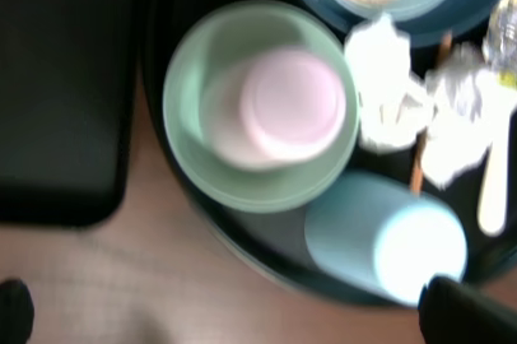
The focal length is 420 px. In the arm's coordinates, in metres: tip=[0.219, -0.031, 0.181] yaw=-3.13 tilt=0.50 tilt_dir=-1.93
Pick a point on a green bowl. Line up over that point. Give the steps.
Green bowl: at (200, 139)
Going straight down, the gripper lands at: (171, 201)
Offset right in the picture: about 0.014 m
Offset up in the picture: about 0.042 m
Picture right, in the arm's axes = (cos(yaw), sin(yaw)) = (cos(-3.13), sin(-3.13)) = (-1.000, -0.012)
Picture up, in the arm's axes = (-sin(yaw), cos(yaw)) = (0.012, -1.000)
Move = offset right * picture right + offset up * picture up = 0.014 * (-1.000, -0.012) + 0.042 * (0.012, -1.000) = (-0.013, -0.042) m
Target = tip + move = (0.219, -0.031) + (-0.013, -0.042) = (0.206, -0.073) m
Length of the move = sqrt((-0.013)^2 + (-0.042)^2) = 0.044 m
Already lined up (within 0.02 m)? 0.044 >= 0.02, so no
